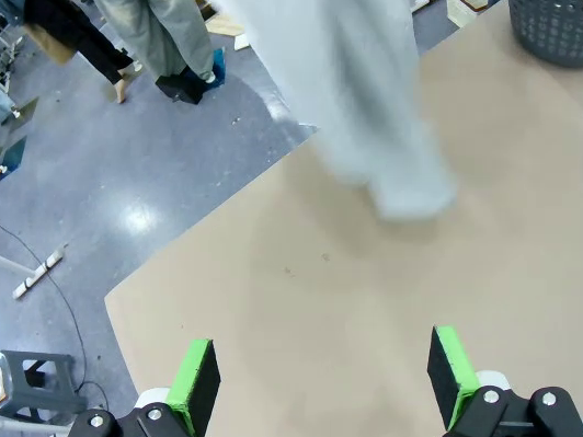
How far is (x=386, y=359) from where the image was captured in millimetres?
474

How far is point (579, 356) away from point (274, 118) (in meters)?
1.642

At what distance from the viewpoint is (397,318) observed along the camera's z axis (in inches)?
19.30

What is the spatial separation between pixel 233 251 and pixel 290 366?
199 mm

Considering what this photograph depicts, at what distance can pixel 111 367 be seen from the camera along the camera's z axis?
159.4 centimetres

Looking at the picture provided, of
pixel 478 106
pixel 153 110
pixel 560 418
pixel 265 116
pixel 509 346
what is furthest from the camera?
pixel 153 110

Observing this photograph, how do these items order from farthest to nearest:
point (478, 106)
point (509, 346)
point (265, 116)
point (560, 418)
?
1. point (265, 116)
2. point (478, 106)
3. point (509, 346)
4. point (560, 418)

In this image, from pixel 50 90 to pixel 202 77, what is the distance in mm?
1741

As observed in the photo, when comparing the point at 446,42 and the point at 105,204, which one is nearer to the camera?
the point at 446,42

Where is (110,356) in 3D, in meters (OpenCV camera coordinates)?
(-0.831, 0.641, 1.618)

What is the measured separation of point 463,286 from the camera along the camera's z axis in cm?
47.5

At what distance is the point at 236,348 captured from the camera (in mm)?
546

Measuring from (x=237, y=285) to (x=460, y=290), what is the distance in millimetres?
319

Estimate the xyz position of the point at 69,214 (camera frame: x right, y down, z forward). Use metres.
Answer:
(-1.301, -0.022, 2.075)

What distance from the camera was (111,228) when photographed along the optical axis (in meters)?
1.910

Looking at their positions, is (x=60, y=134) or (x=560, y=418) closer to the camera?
(x=560, y=418)

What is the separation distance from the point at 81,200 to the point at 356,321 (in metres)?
2.060

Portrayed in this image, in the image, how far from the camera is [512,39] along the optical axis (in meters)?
0.584

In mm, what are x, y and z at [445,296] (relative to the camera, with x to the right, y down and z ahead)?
(199, 101, 479)

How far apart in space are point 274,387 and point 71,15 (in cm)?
232.3

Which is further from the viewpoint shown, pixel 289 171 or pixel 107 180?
pixel 107 180

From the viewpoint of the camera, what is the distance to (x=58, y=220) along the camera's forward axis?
6.870 ft

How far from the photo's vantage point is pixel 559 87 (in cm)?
52.3
